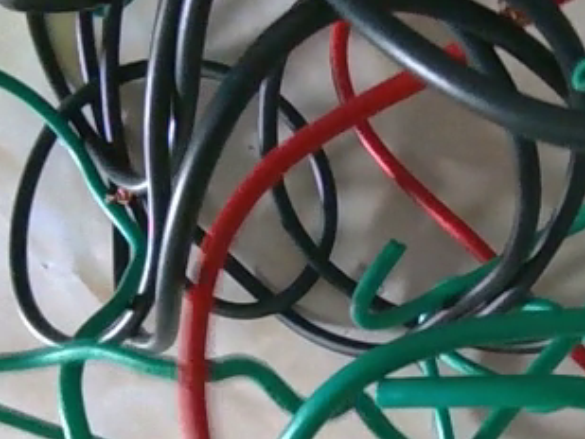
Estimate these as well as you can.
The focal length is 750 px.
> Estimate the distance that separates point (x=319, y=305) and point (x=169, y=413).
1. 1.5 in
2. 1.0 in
1. 1.5 in
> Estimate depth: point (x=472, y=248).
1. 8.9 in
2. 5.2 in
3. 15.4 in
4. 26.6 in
2. 5.2 in
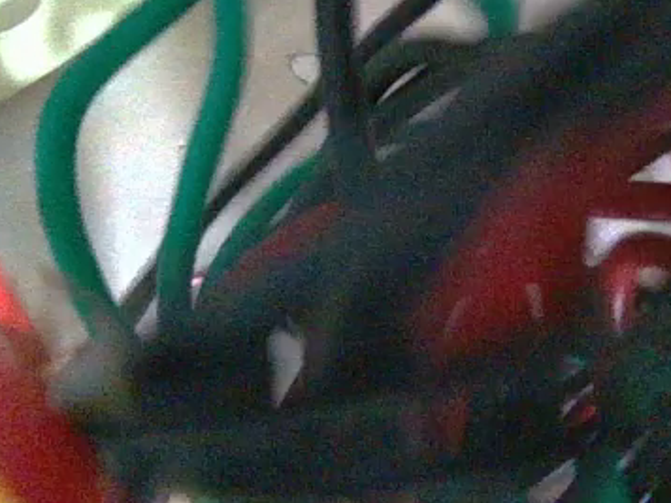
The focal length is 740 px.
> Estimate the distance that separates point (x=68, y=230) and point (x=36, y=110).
0.7 in.
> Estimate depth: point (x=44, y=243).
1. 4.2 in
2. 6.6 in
1. 4.2 in
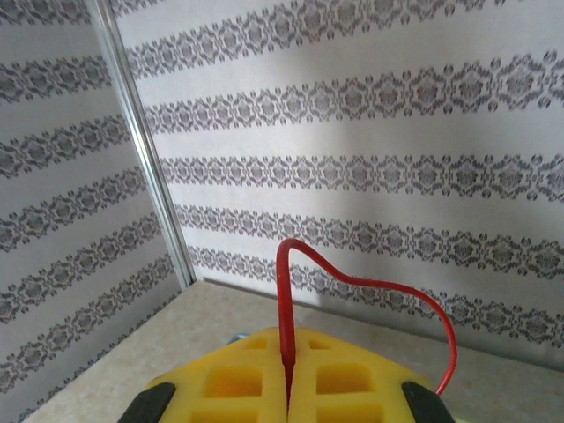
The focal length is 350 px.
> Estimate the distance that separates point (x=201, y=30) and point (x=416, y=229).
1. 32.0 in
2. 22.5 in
2. 22.5 in
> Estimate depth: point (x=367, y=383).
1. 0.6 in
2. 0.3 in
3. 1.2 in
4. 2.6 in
4. 2.6 in
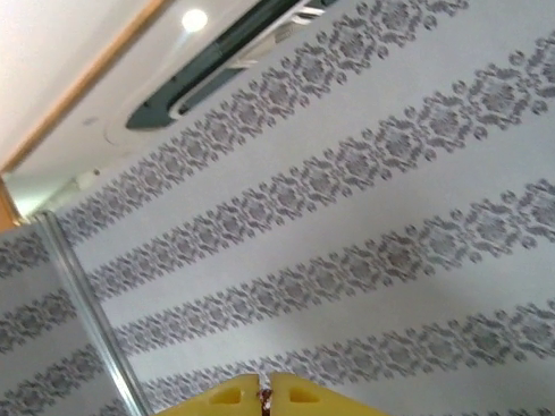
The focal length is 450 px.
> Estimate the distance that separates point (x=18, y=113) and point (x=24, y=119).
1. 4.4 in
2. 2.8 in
1. 4.4 in
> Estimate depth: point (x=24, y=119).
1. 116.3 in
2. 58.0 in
1. 116.3 in
